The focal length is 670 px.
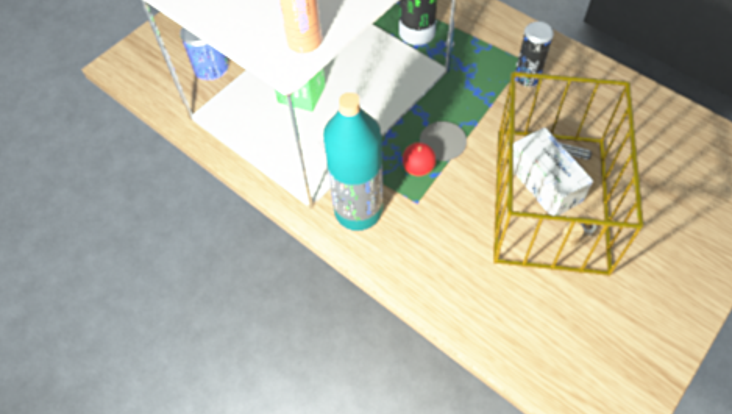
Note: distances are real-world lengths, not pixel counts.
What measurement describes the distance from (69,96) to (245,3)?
1631 mm

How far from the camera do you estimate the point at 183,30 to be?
1.288m

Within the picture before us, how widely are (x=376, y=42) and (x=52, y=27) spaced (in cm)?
173.5

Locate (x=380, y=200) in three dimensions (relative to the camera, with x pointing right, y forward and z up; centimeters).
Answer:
(2.4, 114.1, 1.1)

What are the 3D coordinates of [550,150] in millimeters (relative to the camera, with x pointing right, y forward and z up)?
(322, 1168, 99)

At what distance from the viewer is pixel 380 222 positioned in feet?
3.912

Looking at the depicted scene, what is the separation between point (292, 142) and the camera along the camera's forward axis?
50.19 inches

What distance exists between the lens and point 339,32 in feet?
3.246

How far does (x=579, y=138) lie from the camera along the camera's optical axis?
1256 mm

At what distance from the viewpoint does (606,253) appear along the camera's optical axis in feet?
3.743

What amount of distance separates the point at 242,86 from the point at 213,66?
6.9 centimetres

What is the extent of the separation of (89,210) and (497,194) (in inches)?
57.97

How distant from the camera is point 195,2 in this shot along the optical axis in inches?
40.53

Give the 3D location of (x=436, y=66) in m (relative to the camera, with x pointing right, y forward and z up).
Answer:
(0.144, 1.358, 0.287)

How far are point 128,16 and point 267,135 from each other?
1611mm

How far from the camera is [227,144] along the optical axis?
128.3 centimetres

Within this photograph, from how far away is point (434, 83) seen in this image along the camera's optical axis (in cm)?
134.4
